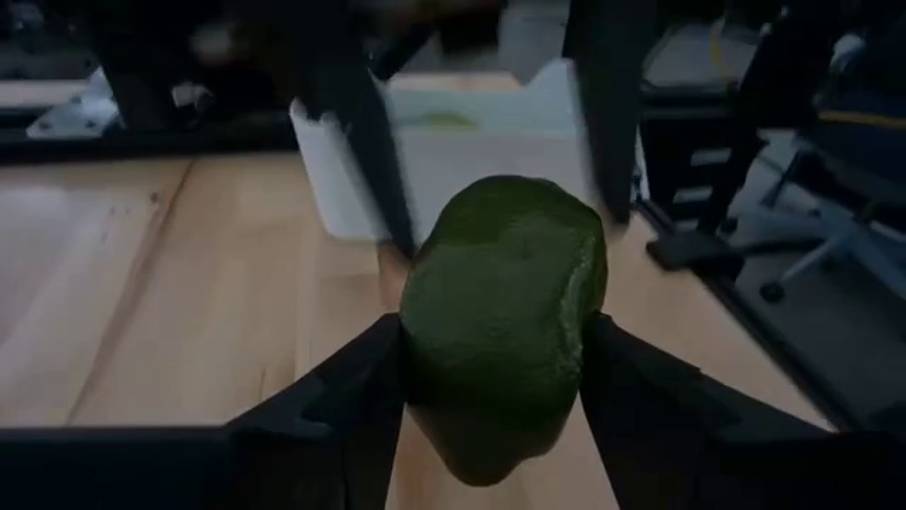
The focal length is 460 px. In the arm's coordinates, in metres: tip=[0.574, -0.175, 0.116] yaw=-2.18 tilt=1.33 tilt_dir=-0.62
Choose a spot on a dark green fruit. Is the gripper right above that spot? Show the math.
Dark green fruit: at (501, 319)
Going straight down, the gripper lands at: (498, 339)
Gap right in the image ≈ -0.002 m
Gap up in the image ≈ -0.010 m (as if seen from straight overhead; perspective puts the point's pixel above the landing spot)
Image right, in the arm's axes = (cos(yaw), sin(yaw)) = (cos(-2.18), sin(-2.18)) = (-0.572, -0.820)
Image up, in the arm's axes = (-sin(yaw), cos(yaw)) = (0.820, -0.572)
Move = gap right · image right + gap up · image up = -0.002 · (-0.572, -0.820) + (-0.010) · (0.820, -0.572) = (-0.007, 0.007) m
New position = tip + move = (0.574, -0.175) + (-0.007, 0.007) = (0.567, -0.168) m
Length of the move = √((-0.007)² + 0.007²) = 0.010 m
Lined up (within 0.02 m)? 0.010 < 0.02, so yes
